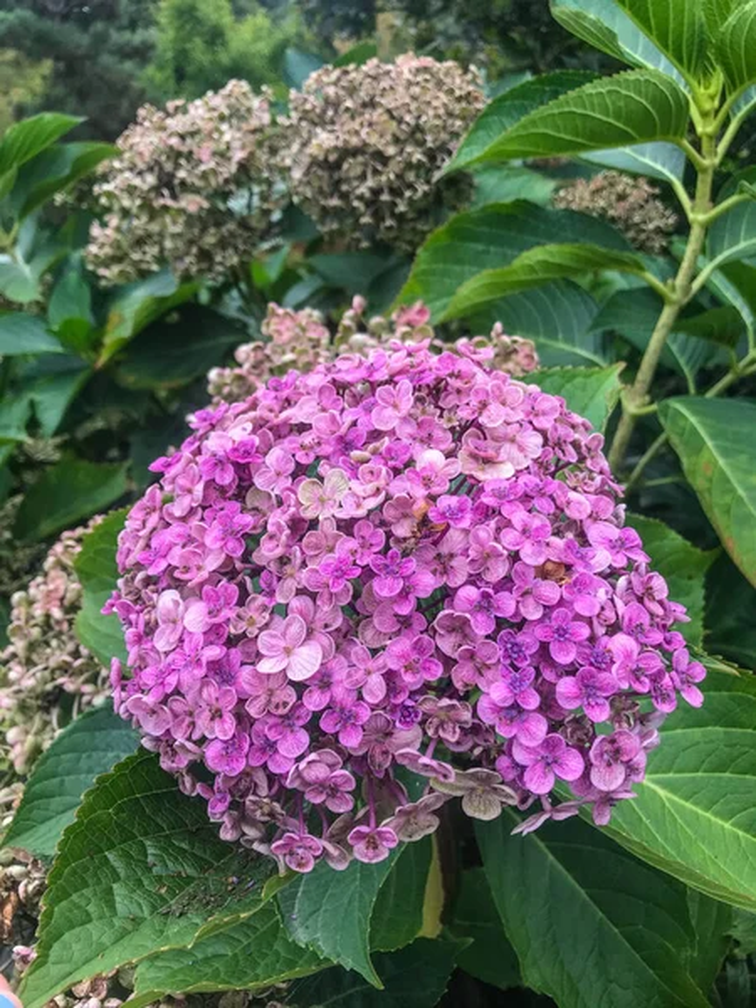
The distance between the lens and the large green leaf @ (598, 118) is 47 cm.
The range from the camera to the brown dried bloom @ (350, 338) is 54 cm.
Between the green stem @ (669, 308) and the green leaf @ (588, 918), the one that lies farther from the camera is the green stem.
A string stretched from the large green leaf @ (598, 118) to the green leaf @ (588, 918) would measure 27 cm.
